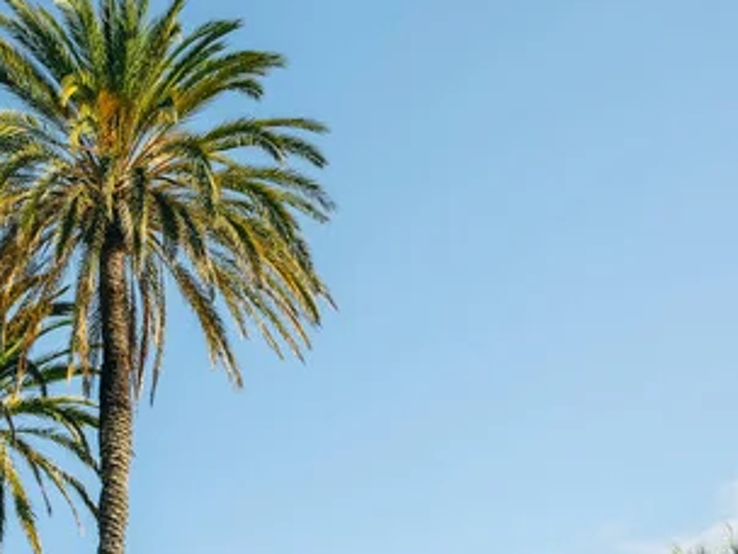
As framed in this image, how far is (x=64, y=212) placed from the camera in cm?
2323

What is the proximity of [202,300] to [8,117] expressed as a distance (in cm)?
496

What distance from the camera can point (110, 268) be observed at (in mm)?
23987

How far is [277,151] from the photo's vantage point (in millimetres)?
25090

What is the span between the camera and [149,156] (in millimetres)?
24367

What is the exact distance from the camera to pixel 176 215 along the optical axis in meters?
23.8

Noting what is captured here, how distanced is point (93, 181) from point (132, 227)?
178cm

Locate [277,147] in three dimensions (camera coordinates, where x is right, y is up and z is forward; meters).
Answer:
(-1.78, 2.54, 25.12)

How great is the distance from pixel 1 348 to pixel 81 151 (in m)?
6.58

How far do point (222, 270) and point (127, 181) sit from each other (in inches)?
102

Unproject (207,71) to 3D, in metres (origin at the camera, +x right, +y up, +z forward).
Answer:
(-3.14, 3.99, 24.99)

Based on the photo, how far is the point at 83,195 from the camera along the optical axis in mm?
23708

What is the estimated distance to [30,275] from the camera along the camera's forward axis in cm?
2416

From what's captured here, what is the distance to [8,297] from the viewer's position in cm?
2380

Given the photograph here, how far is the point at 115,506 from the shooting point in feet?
73.7

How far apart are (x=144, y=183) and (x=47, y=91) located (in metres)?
2.86

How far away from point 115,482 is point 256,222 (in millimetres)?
5536

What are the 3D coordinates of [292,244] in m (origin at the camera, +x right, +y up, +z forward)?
(-1.47, 0.63, 24.71)
